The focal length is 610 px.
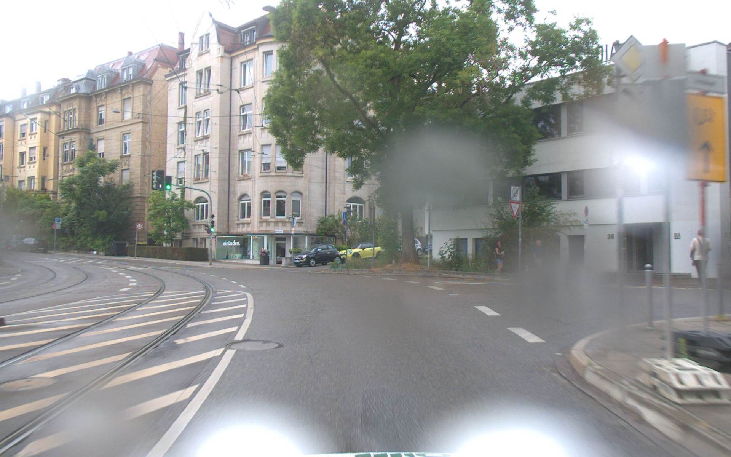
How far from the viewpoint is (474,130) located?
85.3ft

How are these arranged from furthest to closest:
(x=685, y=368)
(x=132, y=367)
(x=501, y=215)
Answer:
(x=501, y=215)
(x=132, y=367)
(x=685, y=368)

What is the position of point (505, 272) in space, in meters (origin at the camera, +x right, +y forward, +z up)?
(5.58, 25.66, -1.88)

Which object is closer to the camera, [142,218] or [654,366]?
[654,366]

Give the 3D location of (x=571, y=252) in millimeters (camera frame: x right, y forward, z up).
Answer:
(10281, 31593, -1358)

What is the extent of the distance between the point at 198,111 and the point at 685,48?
177 ft

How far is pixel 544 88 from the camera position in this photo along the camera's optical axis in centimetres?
2702

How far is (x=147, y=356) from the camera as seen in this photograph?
25.9ft

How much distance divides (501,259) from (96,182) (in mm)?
48553

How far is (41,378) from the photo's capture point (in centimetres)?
669

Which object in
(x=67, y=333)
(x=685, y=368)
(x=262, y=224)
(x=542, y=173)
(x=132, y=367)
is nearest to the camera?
(x=685, y=368)

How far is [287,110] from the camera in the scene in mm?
31299

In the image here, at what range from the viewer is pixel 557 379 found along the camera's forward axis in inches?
259

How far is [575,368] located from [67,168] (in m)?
75.2

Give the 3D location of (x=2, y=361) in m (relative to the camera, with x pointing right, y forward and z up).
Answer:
(-4.63, 7.72, -1.64)

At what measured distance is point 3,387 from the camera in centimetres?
633

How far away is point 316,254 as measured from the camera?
42674 mm

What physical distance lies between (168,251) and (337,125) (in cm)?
2643

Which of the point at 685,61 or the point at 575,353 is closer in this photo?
the point at 685,61

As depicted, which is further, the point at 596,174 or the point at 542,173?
the point at 542,173

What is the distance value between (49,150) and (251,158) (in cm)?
3895

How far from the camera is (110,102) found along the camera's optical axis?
68.7 m

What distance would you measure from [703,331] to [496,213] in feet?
85.0
